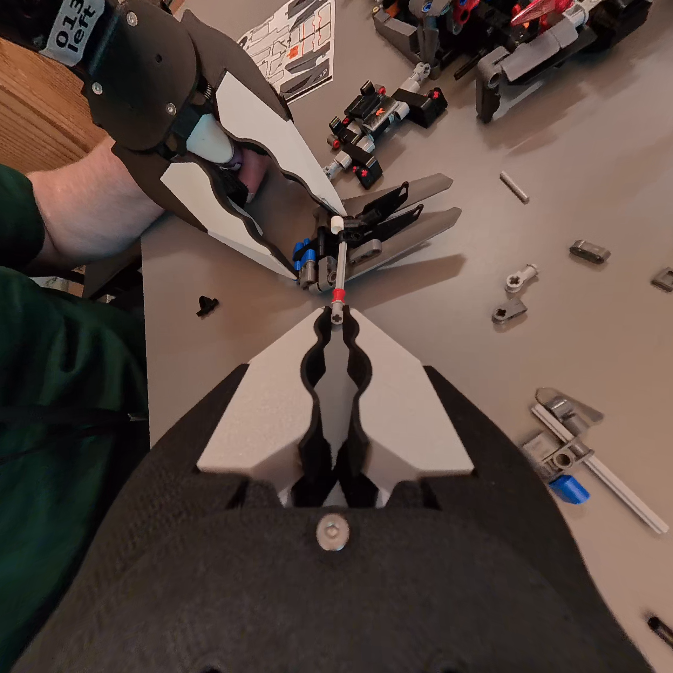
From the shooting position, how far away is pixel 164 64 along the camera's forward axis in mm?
156

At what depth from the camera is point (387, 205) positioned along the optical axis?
165 millimetres

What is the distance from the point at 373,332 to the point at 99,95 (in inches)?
8.28

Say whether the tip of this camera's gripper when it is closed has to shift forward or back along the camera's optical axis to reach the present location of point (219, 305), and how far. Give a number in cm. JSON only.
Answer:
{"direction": "forward", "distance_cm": 10.2}

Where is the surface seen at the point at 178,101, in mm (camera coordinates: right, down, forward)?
(-90, -134, 161)

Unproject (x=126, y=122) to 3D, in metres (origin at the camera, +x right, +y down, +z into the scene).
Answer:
(-0.123, -0.126, 0.166)

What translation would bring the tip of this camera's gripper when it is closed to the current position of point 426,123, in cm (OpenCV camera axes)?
(6.2, -13.2, 4.2)

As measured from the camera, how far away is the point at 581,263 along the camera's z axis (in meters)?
0.140

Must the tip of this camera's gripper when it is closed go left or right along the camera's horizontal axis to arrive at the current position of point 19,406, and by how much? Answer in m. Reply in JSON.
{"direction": "left", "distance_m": 0.228}

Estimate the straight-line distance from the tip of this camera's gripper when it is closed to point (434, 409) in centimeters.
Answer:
8.6

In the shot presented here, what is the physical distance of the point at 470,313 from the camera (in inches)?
6.21

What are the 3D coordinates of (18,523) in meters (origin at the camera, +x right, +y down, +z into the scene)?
(-0.218, 0.128, 0.193)

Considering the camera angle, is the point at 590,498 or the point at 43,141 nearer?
the point at 590,498

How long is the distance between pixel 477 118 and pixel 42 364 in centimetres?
38.8

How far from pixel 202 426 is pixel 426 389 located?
0.063 m

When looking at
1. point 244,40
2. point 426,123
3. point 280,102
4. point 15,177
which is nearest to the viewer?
point 280,102

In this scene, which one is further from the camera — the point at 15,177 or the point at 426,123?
the point at 15,177

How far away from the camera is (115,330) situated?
0.326 metres

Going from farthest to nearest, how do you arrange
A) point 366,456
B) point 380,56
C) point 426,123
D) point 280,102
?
1. point 380,56
2. point 426,123
3. point 280,102
4. point 366,456

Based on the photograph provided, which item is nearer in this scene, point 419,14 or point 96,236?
point 419,14

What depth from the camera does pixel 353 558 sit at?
4.6cm

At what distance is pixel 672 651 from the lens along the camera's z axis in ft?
0.327

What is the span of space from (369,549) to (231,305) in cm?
23.1

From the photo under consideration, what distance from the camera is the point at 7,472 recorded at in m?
0.195

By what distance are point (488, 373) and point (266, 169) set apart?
0.263 m

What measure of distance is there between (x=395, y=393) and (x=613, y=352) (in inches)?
4.56

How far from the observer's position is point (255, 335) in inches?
8.91
